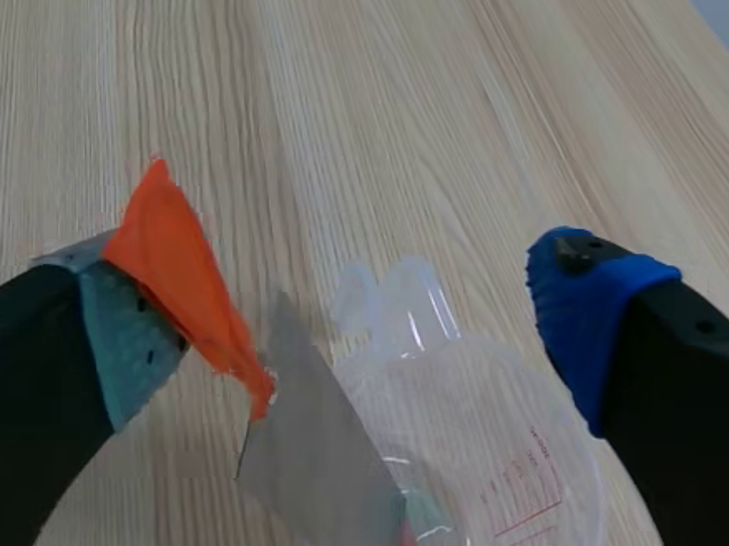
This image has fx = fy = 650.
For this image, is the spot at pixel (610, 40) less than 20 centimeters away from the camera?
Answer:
No.
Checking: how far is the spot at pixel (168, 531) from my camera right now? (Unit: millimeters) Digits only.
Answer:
248
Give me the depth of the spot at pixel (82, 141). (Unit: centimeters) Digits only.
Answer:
33.2
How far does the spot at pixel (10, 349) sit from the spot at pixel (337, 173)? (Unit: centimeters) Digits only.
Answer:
27.2
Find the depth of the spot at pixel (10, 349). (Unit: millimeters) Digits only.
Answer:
92
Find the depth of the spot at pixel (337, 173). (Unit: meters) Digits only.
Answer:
0.354
